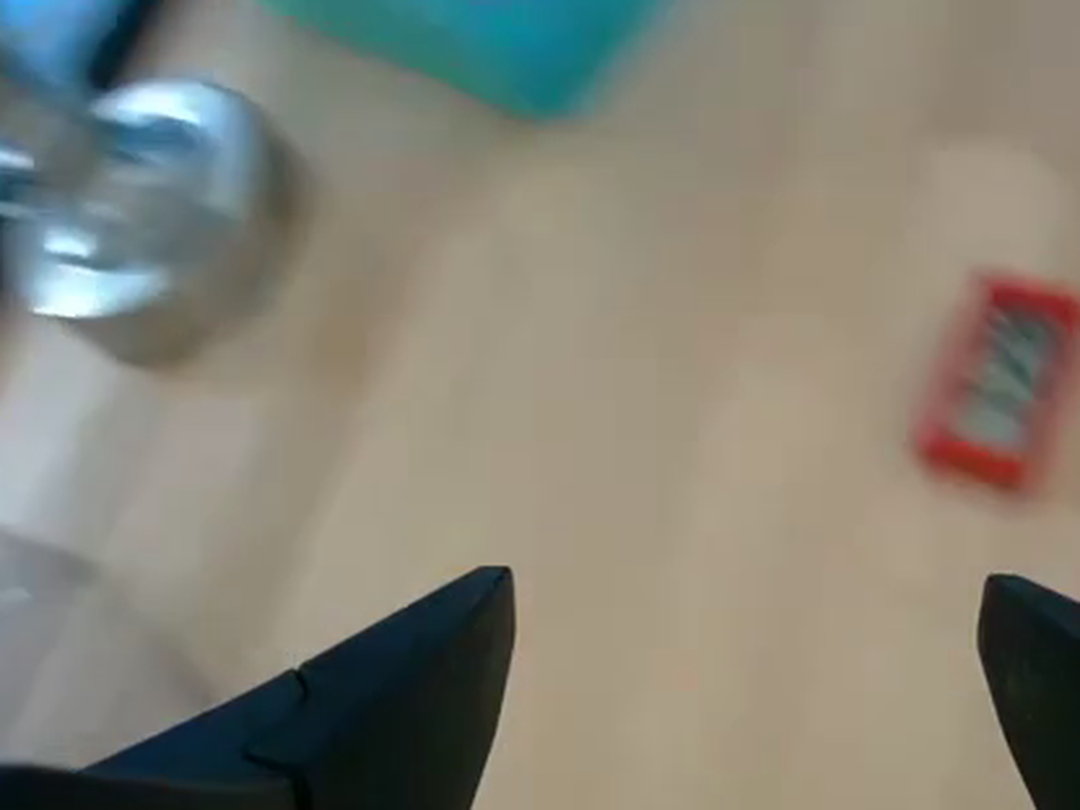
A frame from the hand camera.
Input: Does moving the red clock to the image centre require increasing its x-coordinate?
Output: no
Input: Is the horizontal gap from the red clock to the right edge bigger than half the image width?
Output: no
